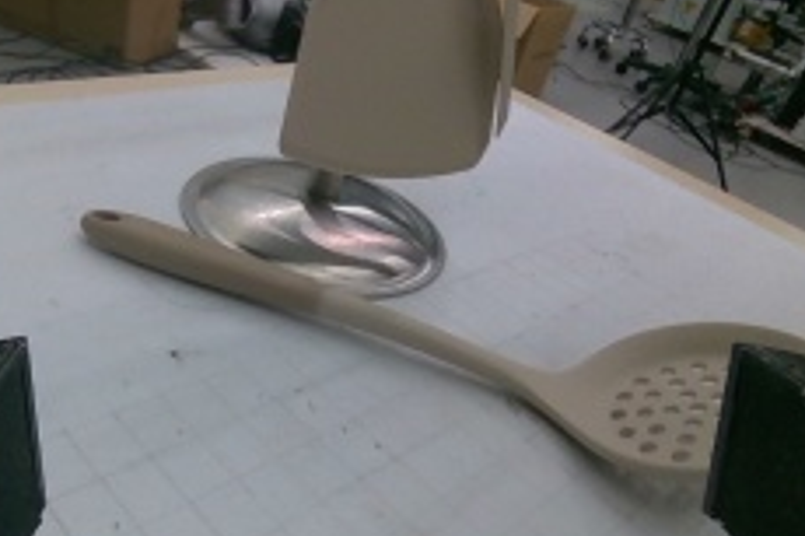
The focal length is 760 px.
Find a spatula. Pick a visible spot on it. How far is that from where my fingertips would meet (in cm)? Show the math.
Where the fingertips would meet: pixel (362, 386), depth ≈ 11.4 cm
Spatula: pixel (393, 99), depth ≈ 32.4 cm
Forward = object depth - fingertip depth = 32.4 - 11.4 = 21.0 cm
Right of the fingertips ≈ 3.1 cm
Down from the fingertips ≈ -10.8 cm
Total distance = √(forward² + right² + down²) = √(21.0² + 3.1² + (-10.8)²) = 23.8 cm
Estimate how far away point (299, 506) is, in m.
0.26
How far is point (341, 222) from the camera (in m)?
0.42
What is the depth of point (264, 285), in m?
0.34
